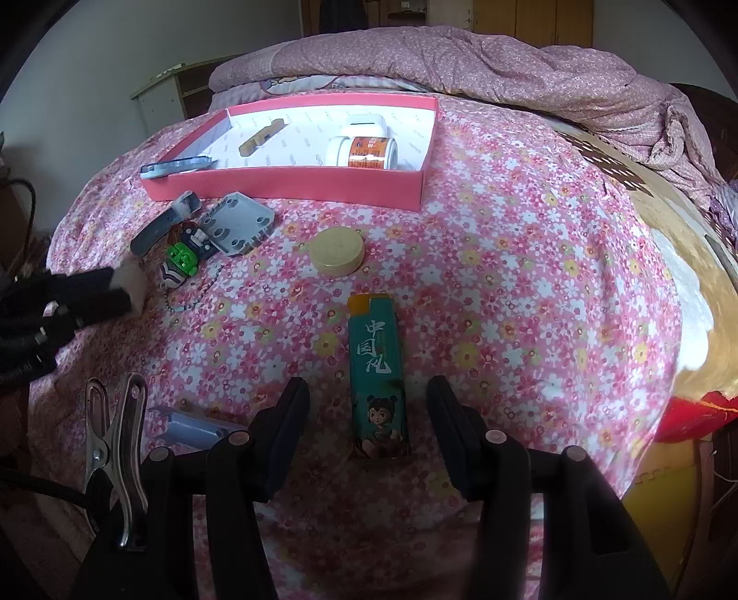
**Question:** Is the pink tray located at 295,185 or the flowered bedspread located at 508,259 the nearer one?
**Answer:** The flowered bedspread.

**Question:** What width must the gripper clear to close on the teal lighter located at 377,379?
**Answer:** Approx. 2.3 cm.

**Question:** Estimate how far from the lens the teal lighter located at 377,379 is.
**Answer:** Approx. 11.9 cm.

